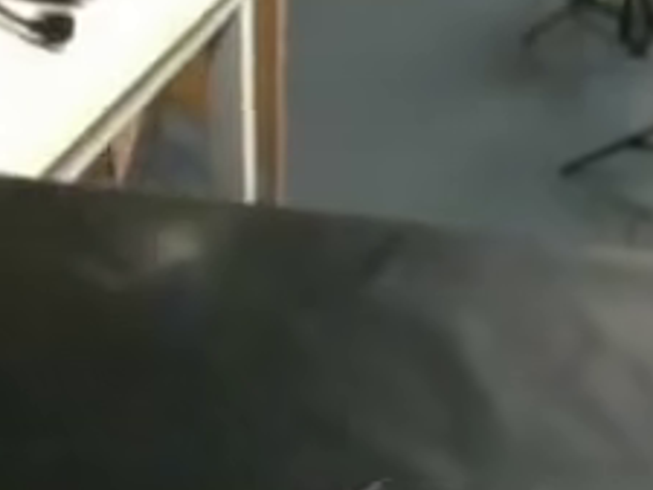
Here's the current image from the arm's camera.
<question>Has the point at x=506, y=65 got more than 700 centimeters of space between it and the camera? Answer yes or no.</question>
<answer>no</answer>
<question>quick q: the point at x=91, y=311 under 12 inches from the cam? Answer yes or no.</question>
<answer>no</answer>
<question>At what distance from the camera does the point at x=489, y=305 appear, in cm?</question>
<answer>around 39.8 centimeters</answer>
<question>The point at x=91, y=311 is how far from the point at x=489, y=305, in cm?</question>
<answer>around 15.7 centimeters</answer>
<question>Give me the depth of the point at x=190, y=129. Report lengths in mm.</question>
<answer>around 2266 millimeters</answer>
